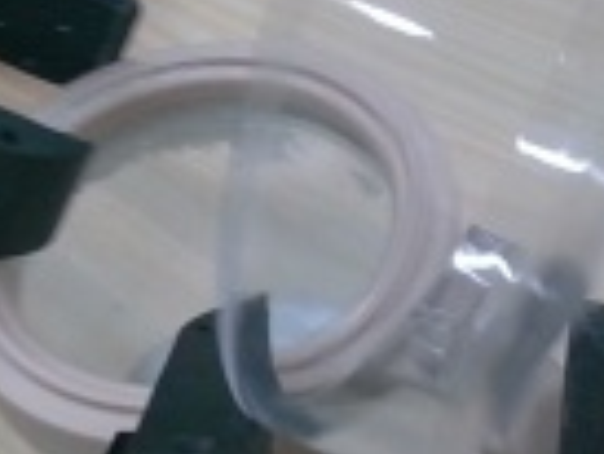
Question: Not the pixel distance, the real one: how far is point (41, 68) from point (103, 354)? [centimetres] No need to be exact.
Answer: Approximately 9 centimetres.

Question: distance from camera to point (11, 187)? [centimetres] No need to be exact.
Answer: It's 14 centimetres away.

Question: what depth is point (41, 68) at
[centimetres] No need to be exact.
Answer: I'd estimate 18 centimetres.

